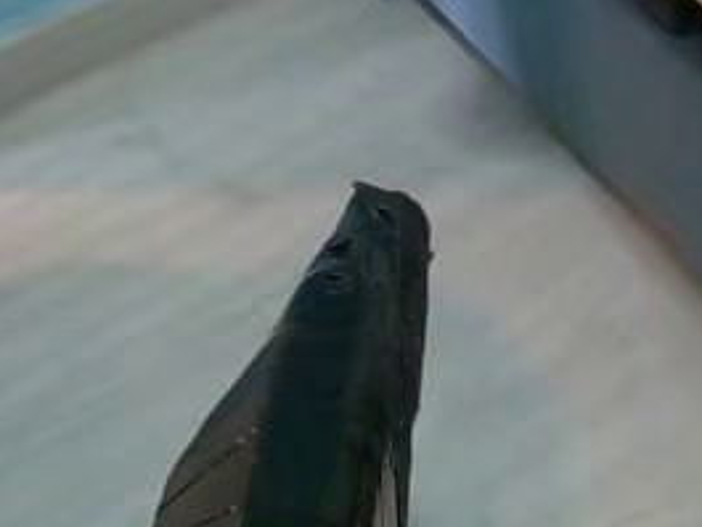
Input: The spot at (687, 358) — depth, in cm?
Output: 68.7
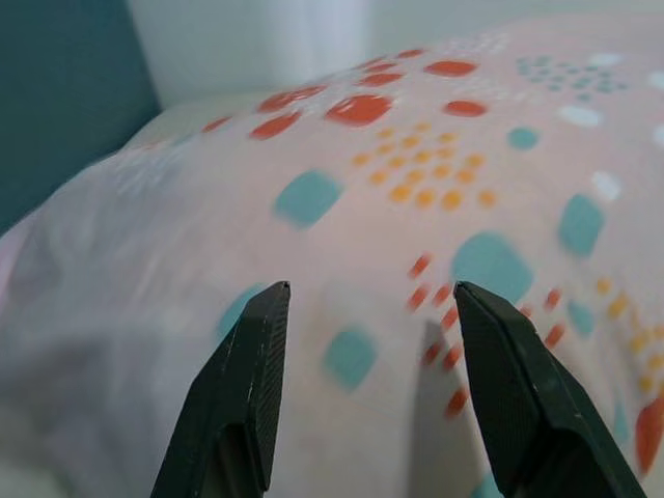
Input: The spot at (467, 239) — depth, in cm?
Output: 13.7
